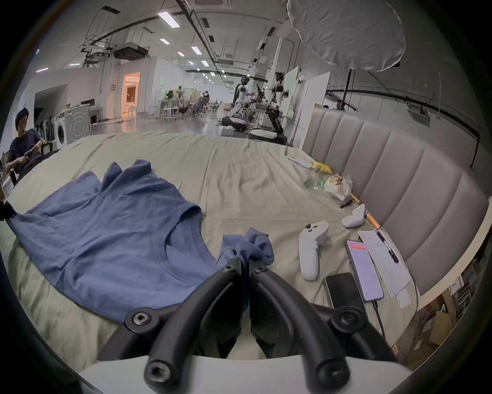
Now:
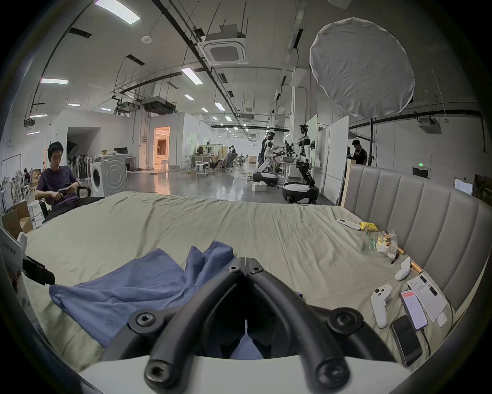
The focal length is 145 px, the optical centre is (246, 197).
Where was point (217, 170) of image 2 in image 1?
[187, 115]
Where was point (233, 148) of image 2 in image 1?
[207, 93]
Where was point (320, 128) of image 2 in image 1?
[299, 81]
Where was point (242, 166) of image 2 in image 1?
[214, 112]
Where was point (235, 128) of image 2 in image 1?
[212, 73]
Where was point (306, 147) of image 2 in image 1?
[278, 94]
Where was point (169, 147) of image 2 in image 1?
[138, 93]
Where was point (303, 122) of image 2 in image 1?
[282, 71]
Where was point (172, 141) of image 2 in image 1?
[142, 87]
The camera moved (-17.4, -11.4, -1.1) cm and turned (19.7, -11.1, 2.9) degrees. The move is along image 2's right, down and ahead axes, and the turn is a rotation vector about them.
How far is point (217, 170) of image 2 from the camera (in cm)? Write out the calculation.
Match in image 1: (187, 115)
Lens distortion: too large to triangulate
Depth by eye ≈ 655.1 cm
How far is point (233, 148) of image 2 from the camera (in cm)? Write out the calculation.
Match in image 1: (207, 93)
Lens distortion: too large to triangulate
Depth by eye ≈ 677.6 cm
